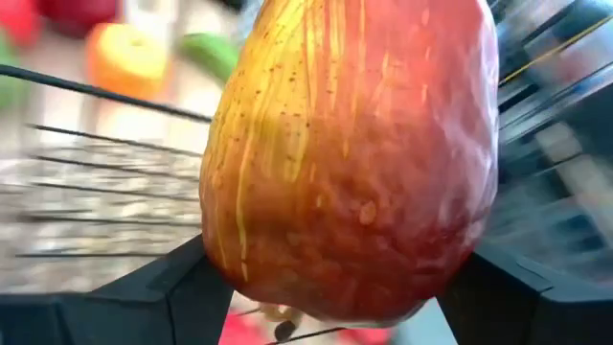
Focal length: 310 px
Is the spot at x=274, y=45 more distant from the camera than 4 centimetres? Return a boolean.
true

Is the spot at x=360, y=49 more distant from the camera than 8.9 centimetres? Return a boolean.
false

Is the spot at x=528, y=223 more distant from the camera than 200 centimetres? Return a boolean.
true

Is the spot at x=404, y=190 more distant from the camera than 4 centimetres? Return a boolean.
true

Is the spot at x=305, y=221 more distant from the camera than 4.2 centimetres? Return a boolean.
true

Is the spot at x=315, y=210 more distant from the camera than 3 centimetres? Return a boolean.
true

